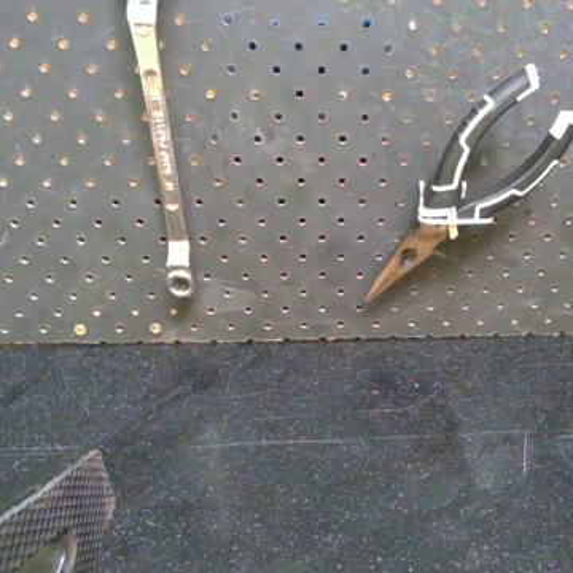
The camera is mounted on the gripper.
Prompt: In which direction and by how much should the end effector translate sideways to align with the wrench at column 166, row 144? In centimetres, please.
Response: left: 11.8

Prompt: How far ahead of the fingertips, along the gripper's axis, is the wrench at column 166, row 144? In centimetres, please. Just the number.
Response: 22.4

